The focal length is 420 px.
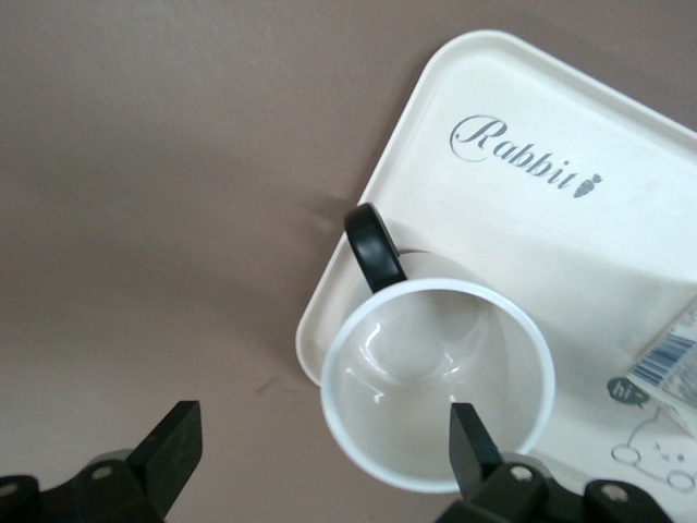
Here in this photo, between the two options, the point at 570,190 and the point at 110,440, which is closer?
the point at 570,190

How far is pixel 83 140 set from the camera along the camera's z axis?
24.5 cm

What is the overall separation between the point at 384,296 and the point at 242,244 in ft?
0.404

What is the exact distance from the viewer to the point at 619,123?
22.8cm

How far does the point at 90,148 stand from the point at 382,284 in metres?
0.196

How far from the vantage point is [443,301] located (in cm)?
24.8

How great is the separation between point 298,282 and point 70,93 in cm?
17.0

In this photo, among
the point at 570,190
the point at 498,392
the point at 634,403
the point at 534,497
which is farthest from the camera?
the point at 634,403

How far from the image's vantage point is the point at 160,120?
241 millimetres

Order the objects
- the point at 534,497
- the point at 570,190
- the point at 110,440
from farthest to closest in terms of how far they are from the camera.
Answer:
the point at 110,440 → the point at 570,190 → the point at 534,497

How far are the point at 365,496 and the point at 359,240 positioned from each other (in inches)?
8.01

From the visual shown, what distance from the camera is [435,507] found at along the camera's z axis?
0.287 meters

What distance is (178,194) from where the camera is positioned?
0.249 meters

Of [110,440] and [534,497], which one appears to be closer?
[534,497]

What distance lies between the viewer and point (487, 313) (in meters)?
0.241

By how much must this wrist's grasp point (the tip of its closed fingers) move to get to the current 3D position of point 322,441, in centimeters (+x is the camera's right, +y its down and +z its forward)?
(-0.9, 5.5, 11.6)

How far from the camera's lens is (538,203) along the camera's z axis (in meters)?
0.239

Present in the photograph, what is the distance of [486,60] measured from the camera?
224 millimetres

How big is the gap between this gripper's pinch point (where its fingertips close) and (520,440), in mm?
84

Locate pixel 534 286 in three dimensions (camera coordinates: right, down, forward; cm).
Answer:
(10.8, 1.2, 24.9)

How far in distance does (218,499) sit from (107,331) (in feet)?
0.454

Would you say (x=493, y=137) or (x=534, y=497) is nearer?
(x=534, y=497)

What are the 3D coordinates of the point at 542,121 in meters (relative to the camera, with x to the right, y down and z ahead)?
(0.104, -0.079, 0.230)

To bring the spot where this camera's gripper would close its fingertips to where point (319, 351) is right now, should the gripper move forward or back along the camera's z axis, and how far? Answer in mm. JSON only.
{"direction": "forward", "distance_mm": 96}

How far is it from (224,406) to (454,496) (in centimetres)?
16.6

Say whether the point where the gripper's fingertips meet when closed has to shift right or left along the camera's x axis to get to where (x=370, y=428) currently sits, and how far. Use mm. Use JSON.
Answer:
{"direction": "right", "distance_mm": 19}

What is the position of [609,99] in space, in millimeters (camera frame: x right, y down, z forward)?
(138, -89, 225)
